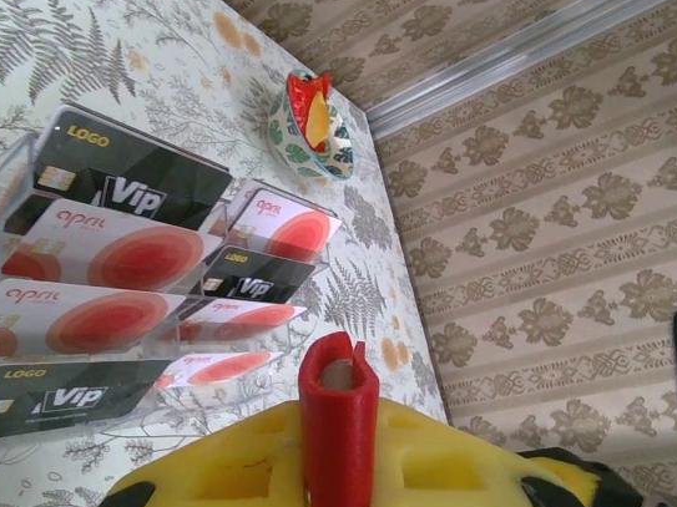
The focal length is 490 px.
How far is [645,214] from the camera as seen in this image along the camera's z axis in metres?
0.640

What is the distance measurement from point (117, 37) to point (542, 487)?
1.338 feet

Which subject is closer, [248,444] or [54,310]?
[248,444]

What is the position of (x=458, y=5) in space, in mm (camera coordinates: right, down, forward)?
(159, -330, 640)

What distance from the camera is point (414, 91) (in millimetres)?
796

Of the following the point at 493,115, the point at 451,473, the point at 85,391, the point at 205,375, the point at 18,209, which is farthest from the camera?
the point at 493,115

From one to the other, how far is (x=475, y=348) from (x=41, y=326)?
0.630 meters

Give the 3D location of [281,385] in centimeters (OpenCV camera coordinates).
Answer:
(-4.7, 10.8, 39.9)

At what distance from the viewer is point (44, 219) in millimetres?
176

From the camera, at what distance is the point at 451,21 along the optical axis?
66.7 centimetres

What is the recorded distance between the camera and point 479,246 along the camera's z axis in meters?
0.746

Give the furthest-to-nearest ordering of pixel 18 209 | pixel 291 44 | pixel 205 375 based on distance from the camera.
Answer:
pixel 291 44, pixel 205 375, pixel 18 209

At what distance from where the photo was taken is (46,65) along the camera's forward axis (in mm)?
301

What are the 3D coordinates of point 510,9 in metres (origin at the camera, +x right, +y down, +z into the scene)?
(0.238, -0.339, 0.669)

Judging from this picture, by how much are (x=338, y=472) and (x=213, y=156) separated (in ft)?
1.289

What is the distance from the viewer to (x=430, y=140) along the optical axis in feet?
2.657

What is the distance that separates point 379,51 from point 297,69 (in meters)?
0.137

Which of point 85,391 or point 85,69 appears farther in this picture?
point 85,69

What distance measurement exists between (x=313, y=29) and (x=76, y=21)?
0.349 m

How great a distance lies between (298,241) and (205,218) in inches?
3.04

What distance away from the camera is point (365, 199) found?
68.8cm

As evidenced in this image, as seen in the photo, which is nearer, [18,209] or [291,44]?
[18,209]

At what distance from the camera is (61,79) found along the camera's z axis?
0.307 metres
